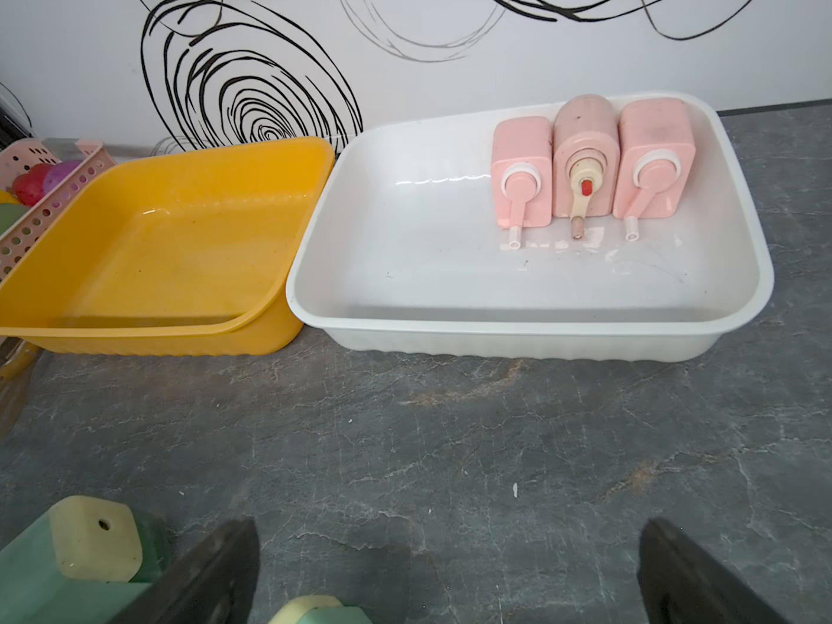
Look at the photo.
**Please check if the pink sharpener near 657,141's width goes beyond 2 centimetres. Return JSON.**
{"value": true}

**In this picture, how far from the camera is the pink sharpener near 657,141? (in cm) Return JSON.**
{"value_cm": 31.6}

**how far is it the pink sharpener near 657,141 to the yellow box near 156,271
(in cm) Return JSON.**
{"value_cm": 56.0}

